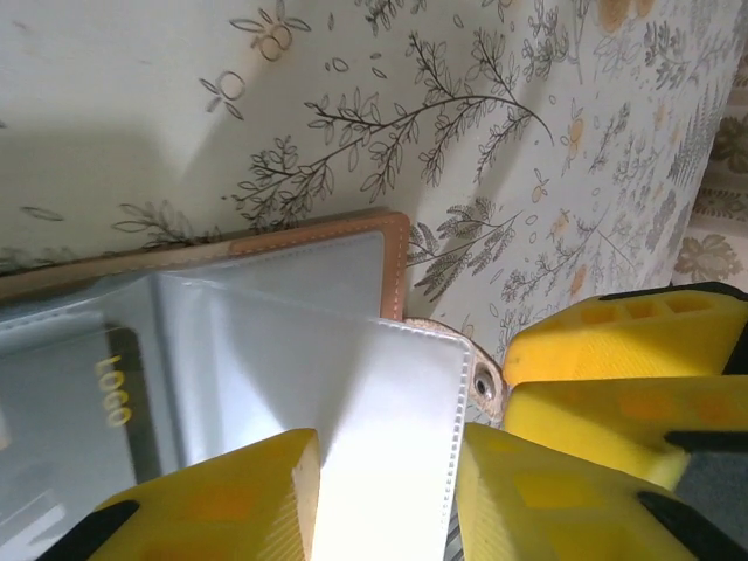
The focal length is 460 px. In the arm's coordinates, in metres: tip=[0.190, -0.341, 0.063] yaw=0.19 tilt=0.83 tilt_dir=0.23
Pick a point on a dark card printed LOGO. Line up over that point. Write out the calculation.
Dark card printed LOGO: at (118, 392)
Going straight down, the gripper lands at: (379, 443)
Gap right in the picture ≈ -0.036 m
Gap up in the picture ≈ 0.016 m
Picture right, in the arm's axes = (cos(yaw), sin(yaw)) = (cos(0.19), sin(0.19)) = (0.982, 0.189)
Picture up, in the arm's axes = (-sin(yaw), cos(yaw)) = (-0.189, 0.982)
Move = gap right * picture right + gap up * picture up = -0.036 * (0.982, 0.189) + 0.016 * (-0.189, 0.982) = (-0.038, 0.009) m
Goal = tip + move = (0.190, -0.341) + (-0.038, 0.009) = (0.152, -0.332) m
Distance to move = sqrt((-0.038)^2 + 0.009^2) = 0.039 m
Lined up to begin with (within 0.02 m)? 0.039 >= 0.02, so no
